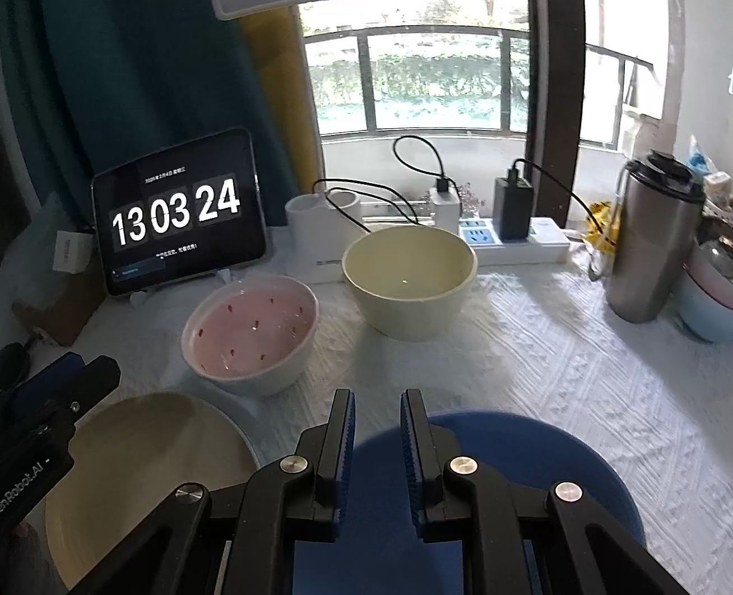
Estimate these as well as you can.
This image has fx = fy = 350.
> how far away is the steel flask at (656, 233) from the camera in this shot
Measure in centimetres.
I'd say 22.4 cm.
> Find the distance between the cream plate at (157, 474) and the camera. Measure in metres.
The cream plate at (157, 474) sits about 0.209 m away.
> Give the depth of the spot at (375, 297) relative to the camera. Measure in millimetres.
The camera is 263 mm from the spot at (375, 297).
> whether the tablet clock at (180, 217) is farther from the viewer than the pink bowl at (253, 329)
yes
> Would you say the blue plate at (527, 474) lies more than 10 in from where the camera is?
no
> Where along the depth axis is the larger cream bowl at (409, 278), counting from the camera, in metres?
It's about 0.352 m away.
